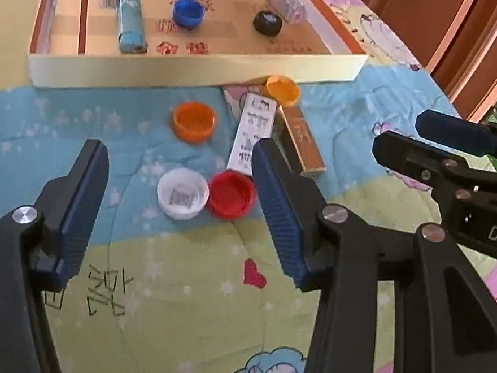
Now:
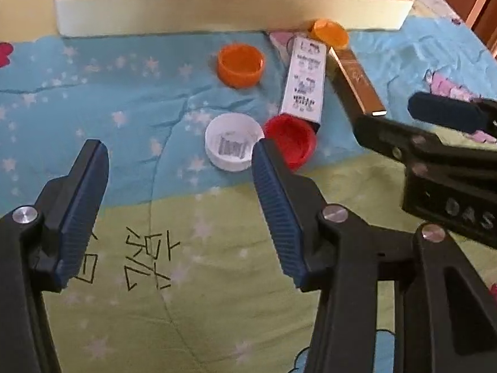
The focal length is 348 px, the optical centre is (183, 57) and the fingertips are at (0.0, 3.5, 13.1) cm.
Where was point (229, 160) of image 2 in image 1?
[177, 210]
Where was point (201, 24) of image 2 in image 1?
[162, 79]
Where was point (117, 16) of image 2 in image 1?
[85, 68]
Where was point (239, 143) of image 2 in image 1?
[187, 194]
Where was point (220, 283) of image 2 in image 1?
[167, 313]
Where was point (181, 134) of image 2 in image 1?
[137, 184]
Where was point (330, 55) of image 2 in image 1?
[278, 112]
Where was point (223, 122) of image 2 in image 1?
[173, 177]
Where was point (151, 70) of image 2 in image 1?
[113, 124]
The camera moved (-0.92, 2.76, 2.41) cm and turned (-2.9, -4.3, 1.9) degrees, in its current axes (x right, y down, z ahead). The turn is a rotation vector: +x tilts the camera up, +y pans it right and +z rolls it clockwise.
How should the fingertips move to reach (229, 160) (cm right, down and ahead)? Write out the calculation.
Match in image 1: (177, 210)
Lens distortion: too large to triangulate
Depth by eye ≈ 16.5 cm
Right of the camera ≈ 2.3 cm
Down from the camera ≈ 5.1 cm
From the fingertips = (right, down, depth) − fingertips = (2.3, 5.1, 16.5) − (0.0, 3.5, 13.1) = (2.3, 1.6, 3.4) cm
If I closed now, would that point be between the fingertips? no
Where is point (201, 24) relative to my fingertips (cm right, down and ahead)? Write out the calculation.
Match in image 1: (162, 79)
Lens distortion: small
Without the rotation = (162, 79) rotated by (2.9, 4.3, -1.9) degrees = (189, 62)
Parallax in y = 62 − 24 = 38 px
Pixels from centre = 62 − 57 = 5 px
Depth = (focal length × move down − pixels from centre × move ahead) ÷ parallax = (348 × 2.76 − 5 × 2.41) ÷ 38 = (960.48 − 12.05) ÷ 38 = 948.43 ÷ 38 = 25.0 cm
Right of the camera = (x − centre x) × depth ÷ focal length = (201 − 183) × 25.0 ÷ 348 = 1.3 cm
Down from the camera = (y − centre y) × depth ÷ focal length = (24 − 57) × 25.0 ÷ 348 = -2.4 cm
From the fingertips = (right, down, depth) − fingertips = (1.3, -2.4, 25.0) − (0.0, 3.5, 13.1) = (1.3, -5.9, 11.9) cm
If I closed now, would that point be between the fingertips? no
